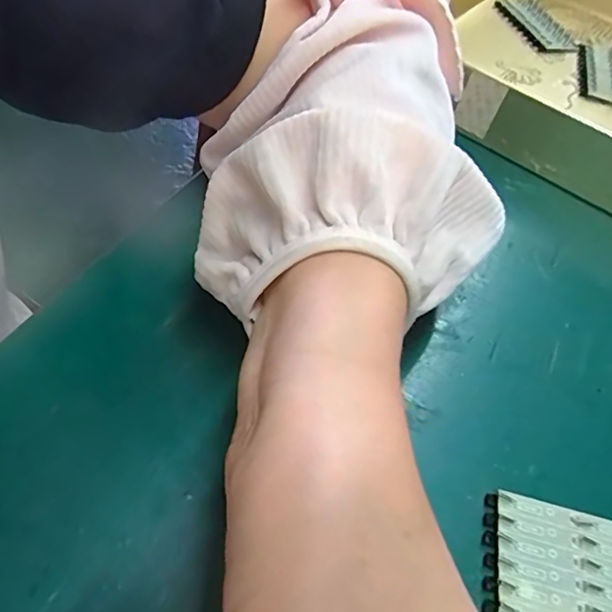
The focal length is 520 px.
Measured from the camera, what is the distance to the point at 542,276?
0.984ft

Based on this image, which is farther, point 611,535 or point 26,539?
point 611,535

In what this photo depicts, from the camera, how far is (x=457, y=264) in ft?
0.665

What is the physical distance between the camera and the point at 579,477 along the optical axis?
22.4 centimetres

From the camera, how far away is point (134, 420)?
210mm

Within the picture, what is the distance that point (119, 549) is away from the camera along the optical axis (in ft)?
0.588

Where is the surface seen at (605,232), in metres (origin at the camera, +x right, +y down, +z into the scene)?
(0.184, -0.045, 0.336)

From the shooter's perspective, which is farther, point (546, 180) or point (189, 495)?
point (546, 180)

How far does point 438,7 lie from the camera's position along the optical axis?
0.250m

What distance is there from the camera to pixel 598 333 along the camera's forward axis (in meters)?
0.277

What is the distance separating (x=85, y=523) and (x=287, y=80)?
0.205 meters

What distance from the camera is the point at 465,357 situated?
0.842 feet

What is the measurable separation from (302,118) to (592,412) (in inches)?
7.31

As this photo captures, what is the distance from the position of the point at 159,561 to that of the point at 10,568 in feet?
0.168

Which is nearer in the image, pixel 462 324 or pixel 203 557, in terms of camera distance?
pixel 203 557

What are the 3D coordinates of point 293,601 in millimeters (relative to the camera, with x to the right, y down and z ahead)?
(-3, 61, 104)

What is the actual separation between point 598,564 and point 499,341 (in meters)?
0.102

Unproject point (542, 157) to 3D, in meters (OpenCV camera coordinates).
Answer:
(0.146, -0.091, 0.338)

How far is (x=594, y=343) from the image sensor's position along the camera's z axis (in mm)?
274

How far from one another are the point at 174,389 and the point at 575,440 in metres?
0.178

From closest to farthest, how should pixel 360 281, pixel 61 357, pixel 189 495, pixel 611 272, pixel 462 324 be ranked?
1. pixel 360 281
2. pixel 189 495
3. pixel 61 357
4. pixel 462 324
5. pixel 611 272

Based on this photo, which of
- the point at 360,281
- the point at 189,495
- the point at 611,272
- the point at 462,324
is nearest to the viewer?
the point at 360,281

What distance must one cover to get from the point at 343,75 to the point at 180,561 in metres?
0.206
